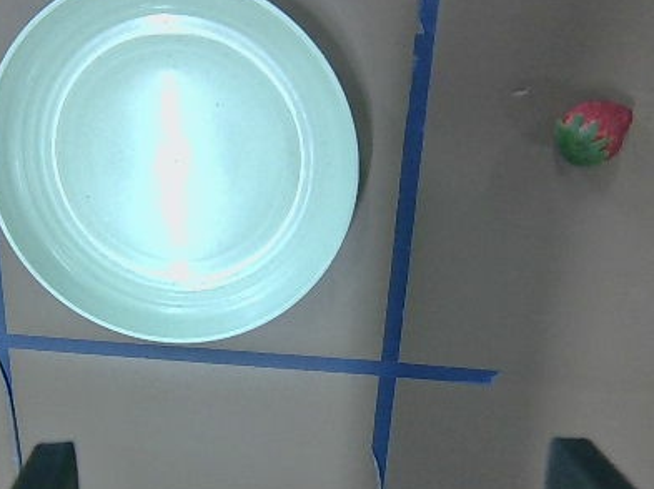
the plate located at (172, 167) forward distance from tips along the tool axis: 274 mm
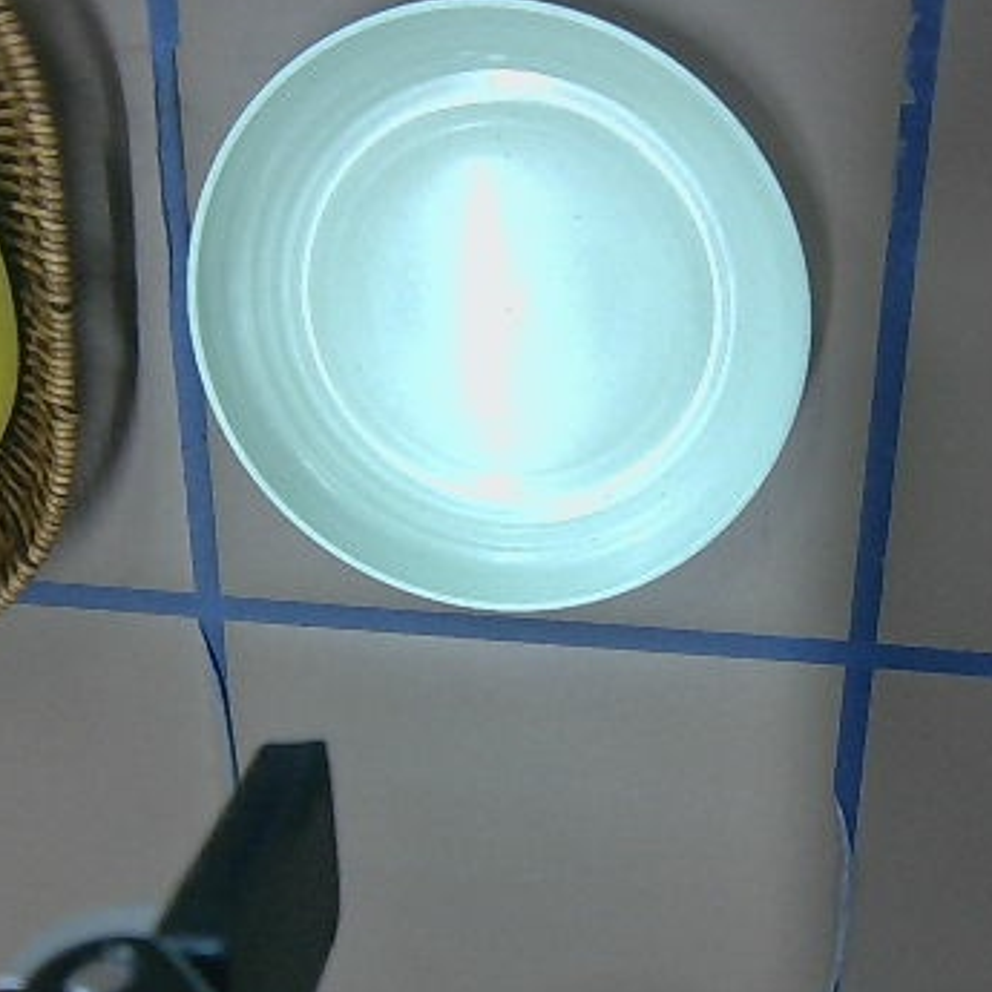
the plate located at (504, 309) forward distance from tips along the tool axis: 290 mm
